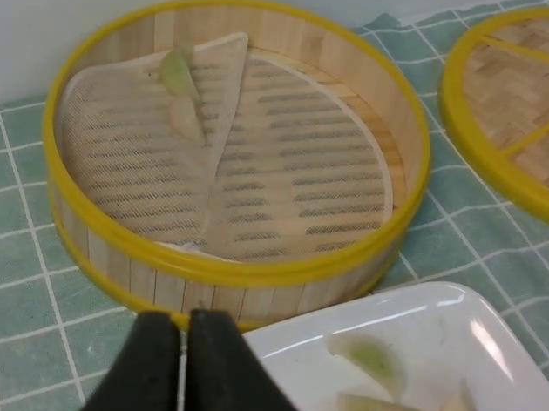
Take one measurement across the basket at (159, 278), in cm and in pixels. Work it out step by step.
Actual span ≈ 24.4 cm
Opposite edges: (47, 163), (429, 163)
Span in pixels = 429 − 47 = 382 px
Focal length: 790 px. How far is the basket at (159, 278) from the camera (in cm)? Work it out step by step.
Depth = focal length × actual span / span in pixels = 790 × 24.4 / 382 = 50.5 cm
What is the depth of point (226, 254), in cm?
49.0
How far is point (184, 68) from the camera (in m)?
0.59
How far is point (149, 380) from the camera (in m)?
0.09
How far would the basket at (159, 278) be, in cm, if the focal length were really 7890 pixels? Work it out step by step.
Depth = focal length × actual span / span in pixels = 7890 × 24.4 / 382 = 504.0 cm
